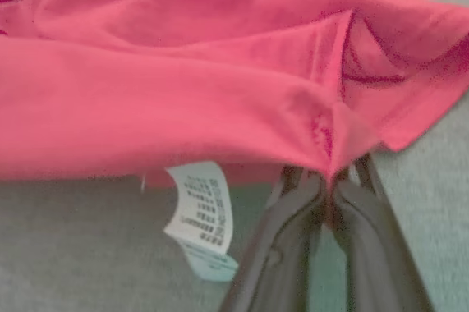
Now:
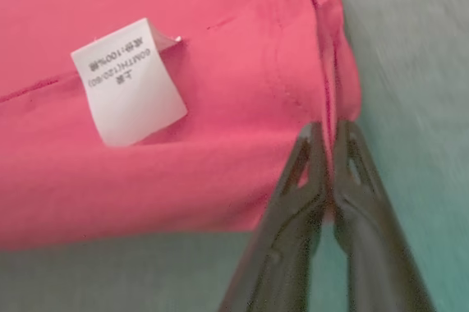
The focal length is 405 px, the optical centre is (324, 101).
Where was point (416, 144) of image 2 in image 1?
out of view
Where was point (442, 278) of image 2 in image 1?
out of view
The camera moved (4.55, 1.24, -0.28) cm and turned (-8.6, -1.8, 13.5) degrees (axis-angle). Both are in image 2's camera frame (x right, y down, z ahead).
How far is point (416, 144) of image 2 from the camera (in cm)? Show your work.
In image 1: out of view, so can't triangulate
Depth by eye ≈ 14.6 cm
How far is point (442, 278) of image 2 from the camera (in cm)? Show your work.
In image 1: out of view, so can't triangulate
Depth by eye ≈ 12.5 cm
